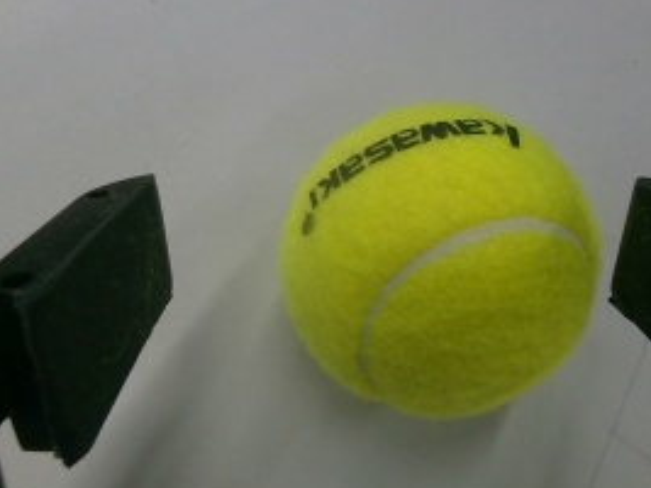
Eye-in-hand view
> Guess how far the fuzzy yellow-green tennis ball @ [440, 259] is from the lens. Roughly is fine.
9 centimeters
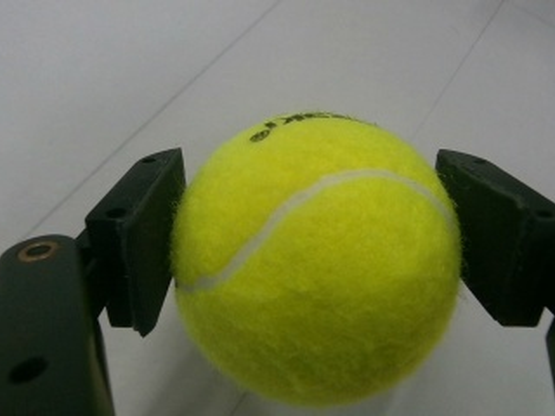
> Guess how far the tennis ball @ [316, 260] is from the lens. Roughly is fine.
7 centimeters
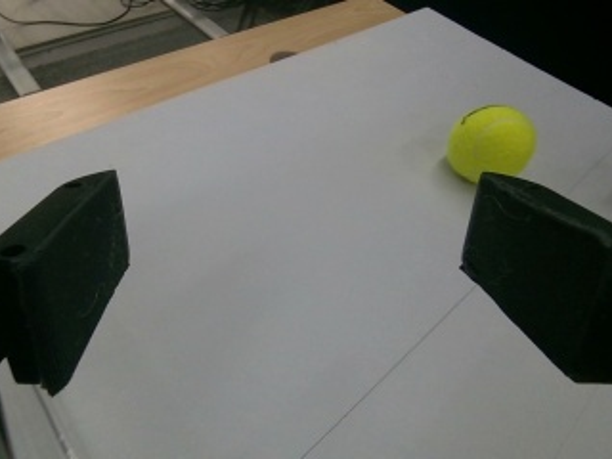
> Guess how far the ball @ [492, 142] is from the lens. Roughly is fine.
34 centimeters
